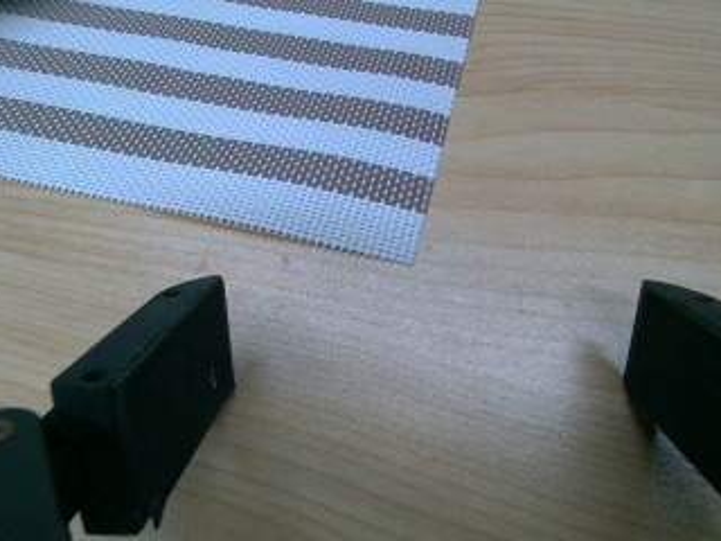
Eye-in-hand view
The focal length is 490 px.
[request] which one closer to camera, pixel (314, 176) or pixel (598, 25)?
[reply] pixel (314, 176)
[request] How much more remote from the camera is pixel (659, 55) than pixel (589, 515)? Round it.
[reply] 2 inches
[request] Roughly how far is pixel (598, 25) from pixel (314, 176) in the actual scene? Round it.
[reply] 4 inches
[request] What's the range from the camera to pixel (438, 233)? Round it.
[reply] 5 inches
[request] In the actual world, pixel (562, 273) is how far from pixel (589, 515)? Round it.
[reply] 2 inches
